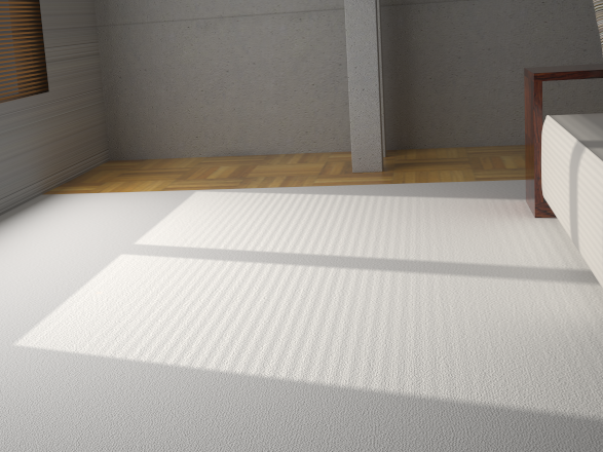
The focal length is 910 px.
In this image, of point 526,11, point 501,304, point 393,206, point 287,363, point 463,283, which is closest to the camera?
point 287,363

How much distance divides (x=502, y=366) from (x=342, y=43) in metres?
4.47

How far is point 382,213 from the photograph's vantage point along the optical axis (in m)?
4.89

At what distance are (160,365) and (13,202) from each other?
9.95 feet

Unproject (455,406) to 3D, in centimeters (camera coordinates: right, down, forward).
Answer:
(42, 49, 254)

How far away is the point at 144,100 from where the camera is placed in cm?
717

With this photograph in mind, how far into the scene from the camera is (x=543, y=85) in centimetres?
677

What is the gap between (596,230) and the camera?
3120 millimetres

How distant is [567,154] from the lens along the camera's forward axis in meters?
3.70

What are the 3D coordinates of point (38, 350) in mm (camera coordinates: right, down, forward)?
(-904, 430, 3092)

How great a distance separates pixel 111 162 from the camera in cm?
721

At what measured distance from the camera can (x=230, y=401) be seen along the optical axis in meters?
2.62

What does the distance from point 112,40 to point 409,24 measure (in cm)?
233

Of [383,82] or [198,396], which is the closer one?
[198,396]

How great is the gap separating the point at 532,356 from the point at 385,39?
437cm

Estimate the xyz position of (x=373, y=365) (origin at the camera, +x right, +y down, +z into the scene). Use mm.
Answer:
(219, 426, 2841)

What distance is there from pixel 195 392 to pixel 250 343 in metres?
0.42

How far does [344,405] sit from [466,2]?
4.78m

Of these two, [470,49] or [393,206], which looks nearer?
[393,206]

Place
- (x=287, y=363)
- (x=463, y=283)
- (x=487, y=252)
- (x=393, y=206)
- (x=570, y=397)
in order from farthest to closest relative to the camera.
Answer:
(x=393, y=206), (x=487, y=252), (x=463, y=283), (x=287, y=363), (x=570, y=397)

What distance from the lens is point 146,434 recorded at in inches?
96.1

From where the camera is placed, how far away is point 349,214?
16.1 feet

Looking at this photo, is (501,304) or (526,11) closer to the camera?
(501,304)
